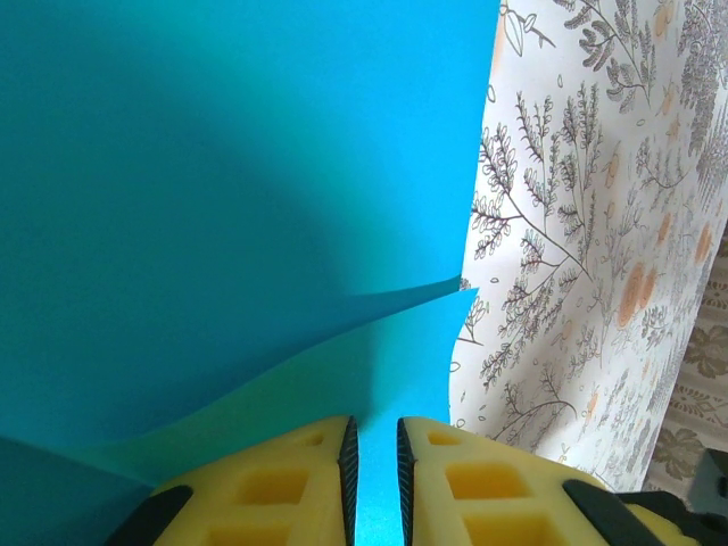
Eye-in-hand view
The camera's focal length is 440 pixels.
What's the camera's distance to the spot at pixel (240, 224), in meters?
0.064 meters.
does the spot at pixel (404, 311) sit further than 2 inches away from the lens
Yes.
